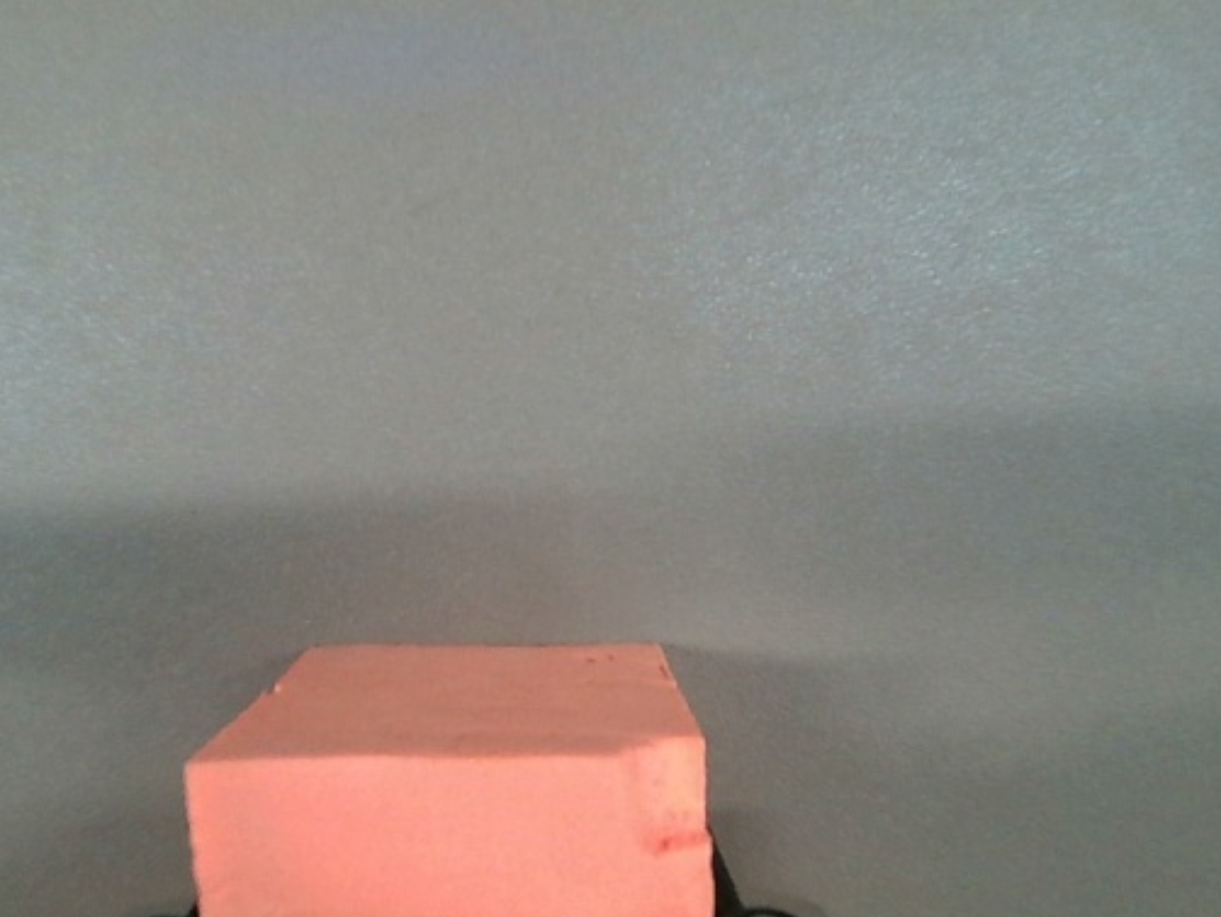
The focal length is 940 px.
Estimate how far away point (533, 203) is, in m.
0.160
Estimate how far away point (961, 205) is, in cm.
16.0
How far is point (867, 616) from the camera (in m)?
0.166
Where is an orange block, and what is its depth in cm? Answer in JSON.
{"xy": [456, 850], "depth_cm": 10.9}
